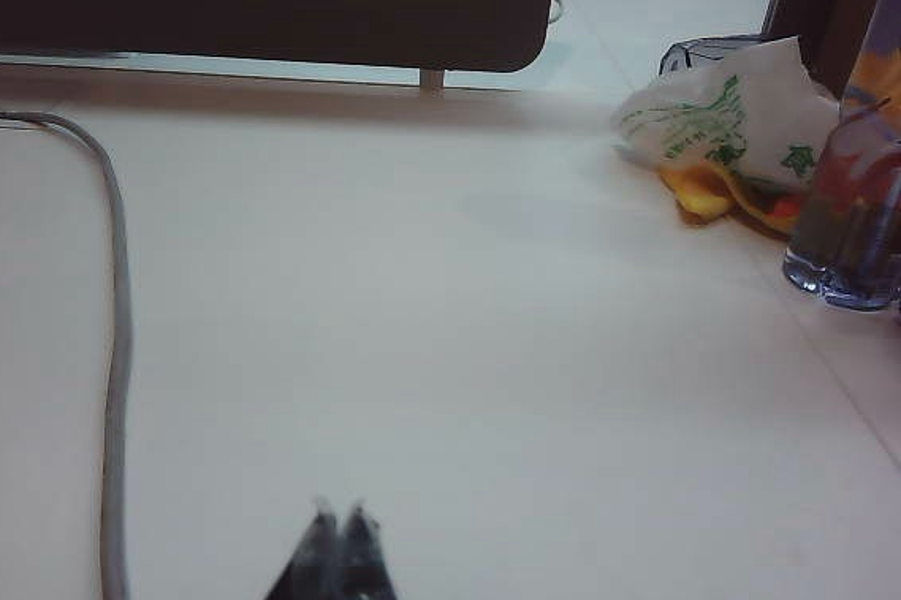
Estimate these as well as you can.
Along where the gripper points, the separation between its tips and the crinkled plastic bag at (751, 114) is 379 mm.
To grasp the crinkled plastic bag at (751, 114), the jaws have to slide right.
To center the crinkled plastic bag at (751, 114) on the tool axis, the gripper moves 222 mm to the right and 87 mm down.
